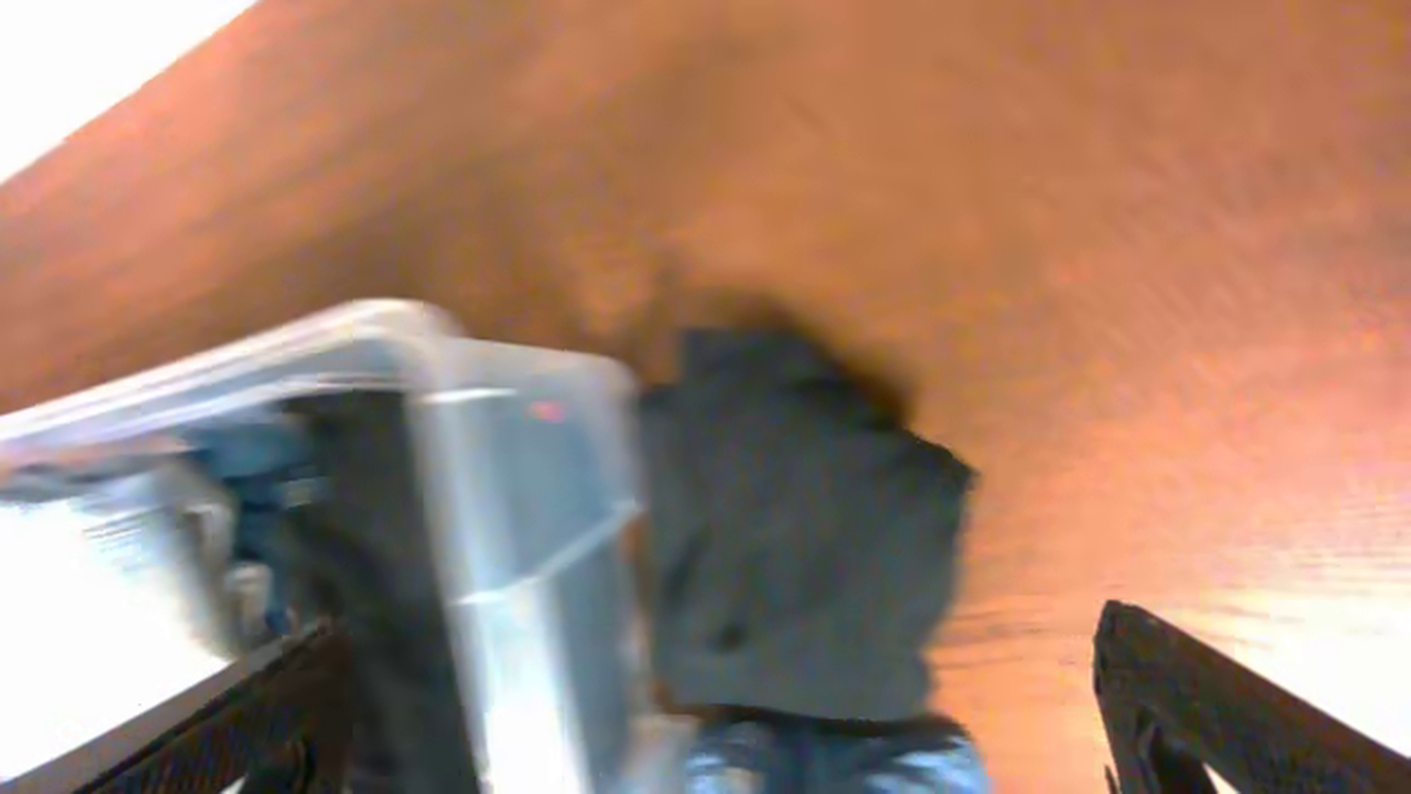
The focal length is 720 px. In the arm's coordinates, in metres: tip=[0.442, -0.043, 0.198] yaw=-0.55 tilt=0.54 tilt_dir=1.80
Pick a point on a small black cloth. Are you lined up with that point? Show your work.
Small black cloth: at (805, 497)
Spot straight below the gripper: (880, 482)
Error right in the picture ≈ -0.025 m
Error up in the picture ≈ -0.007 m
Picture right, in the arm's axes = (cos(yaw), sin(yaw)) = (cos(-0.55), sin(-0.55)) = (0.853, -0.523)
Picture up, in the arm's axes = (-sin(yaw), cos(yaw)) = (0.523, 0.853)
Move = error right × picture right + error up × picture up = -0.025 × (0.853, -0.523) + (-0.007) × (0.523, 0.853) = (-0.025, 0.007) m
New position = tip + move = (0.442, -0.043) + (-0.025, 0.007) = (0.417, -0.036) m
Distance to move = √((-0.025)² + 0.007²) = 0.026 m
Lined up (within 0.02 m)? 0.026 ≥ 0.02, so no
